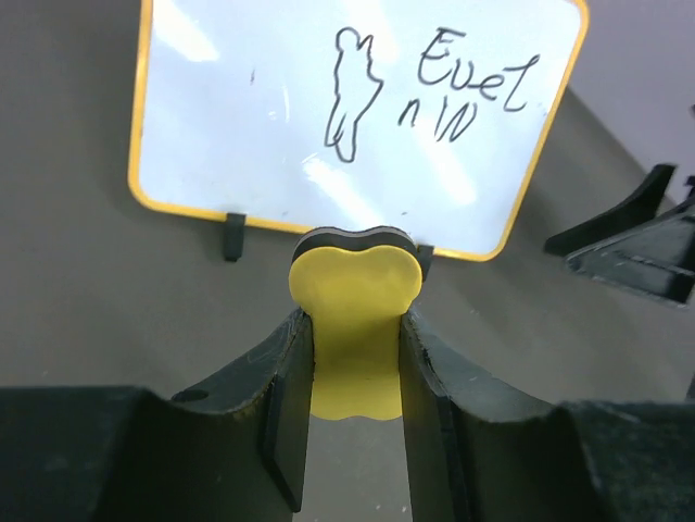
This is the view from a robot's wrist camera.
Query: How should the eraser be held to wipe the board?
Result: Grip it firmly, dark felt side against the board.
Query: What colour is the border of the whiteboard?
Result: Yellow-orange
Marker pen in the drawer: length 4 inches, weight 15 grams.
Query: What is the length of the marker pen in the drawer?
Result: 4 inches
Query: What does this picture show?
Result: A gripper holds an eraser in front of a small whiteboard with marker writing and a simple drawing on it, on a grey surface.
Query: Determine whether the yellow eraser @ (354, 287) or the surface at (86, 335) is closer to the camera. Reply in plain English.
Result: The yellow eraser @ (354, 287) is nearer the lens.
